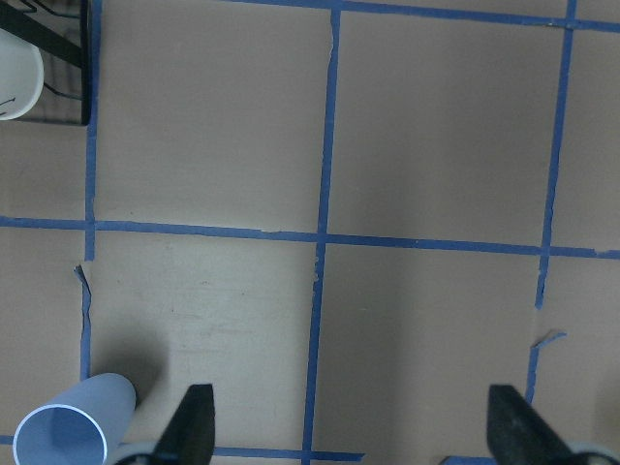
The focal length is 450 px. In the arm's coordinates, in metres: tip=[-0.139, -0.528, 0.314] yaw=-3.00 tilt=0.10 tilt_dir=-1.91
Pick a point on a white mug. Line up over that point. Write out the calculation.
White mug: at (18, 73)
Spot straight below the gripper: (313, 279)
Gap right in the image ≈ -0.241 m
Gap up in the image ≈ 0.189 m
Image right, in the arm's axes = (cos(yaw), sin(yaw)) = (cos(-3.00), sin(-3.00)) = (-0.990, -0.141)
Image up, in the arm's axes = (-sin(yaw), cos(yaw)) = (0.141, -0.990)
Move = gap right × image right + gap up × image up = -0.241 × (-0.990, -0.141) + 0.189 × (0.141, -0.990) = (0.265, -0.153) m
New position = tip + move = (-0.139, -0.528) + (0.265, -0.153) = (0.126, -0.681) m
Length of the move = √(0.265² + (-0.153)²) = 0.306 m
Already lined up (within 0.02 m)? 0.306 ≥ 0.02, so no
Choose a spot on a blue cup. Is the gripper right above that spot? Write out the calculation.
Blue cup: at (73, 430)
Spot straight below the gripper: (313, 279)
Gap right in the image ≈ -0.243 m
Gap up in the image ≈ -0.139 m
Image right, in the arm's axes = (cos(yaw), sin(yaw)) = (cos(-3.00), sin(-3.00)) = (-0.990, -0.141)
Image up, in the arm's axes = (-sin(yaw), cos(yaw)) = (0.141, -0.990)
Move = gap right × image right + gap up × image up = -0.243 × (-0.990, -0.141) + (-0.139) × (0.141, -0.990) = (0.221, 0.172) m
New position = tip + move = (-0.139, -0.528) + (0.221, 0.172) = (0.082, -0.356) m
Length of the move = √(0.221² + 0.172²) = 0.280 m
Lined up (within 0.02 m)? 0.280 ≥ 0.02, so no
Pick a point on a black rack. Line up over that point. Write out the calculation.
Black rack: at (84, 77)
Spot straight below the gripper: (313, 279)
Gap right in the image ≈ -0.226 m
Gap up in the image ≈ 0.213 m
Image right, in the arm's axes = (cos(yaw), sin(yaw)) = (cos(-3.00), sin(-3.00)) = (-0.990, -0.141)
Image up, in the arm's axes = (-sin(yaw), cos(yaw)) = (0.141, -0.990)
Move = gap right × image right + gap up × image up = -0.226 × (-0.990, -0.141) + 0.213 × (0.141, -0.990) = (0.254, -0.179) m
New position = tip + move = (-0.139, -0.528) + (0.254, -0.179) = (0.115, -0.707) m
Length of the move = √(0.254² + (-0.179)²) = 0.311 m
Already lined up (within 0.02 m)? 0.311 ≥ 0.02, so no
